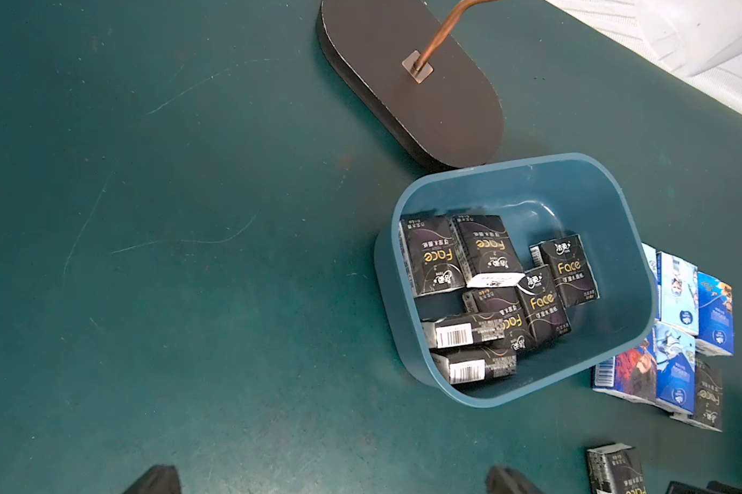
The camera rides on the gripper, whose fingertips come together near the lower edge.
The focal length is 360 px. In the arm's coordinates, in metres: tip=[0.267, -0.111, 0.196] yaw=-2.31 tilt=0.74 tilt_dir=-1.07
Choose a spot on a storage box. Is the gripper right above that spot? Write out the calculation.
Storage box: pixel (617, 212)
Where the gripper would land: (264, 416)
Offset right in the picture ≈ 0.297 m
Offset up in the picture ≈ 0.158 m
Picture right, in the arm's axes = (cos(yaw), sin(yaw)) = (cos(-2.31), sin(-2.31)) = (-0.674, -0.739)
Picture up, in the arm's axes = (-sin(yaw), cos(yaw)) = (0.739, -0.674)
Move = offset right × picture right + offset up × picture up = 0.297 × (-0.674, -0.739) + 0.158 × (0.739, -0.674) = (-0.083, -0.326) m
New position = tip + move = (0.267, -0.111) + (-0.083, -0.326) = (0.184, -0.437) m
Distance to move = √((-0.083)² + (-0.326)²) = 0.336 m
Lined up (within 0.02 m)? 0.336 ≥ 0.02, so no
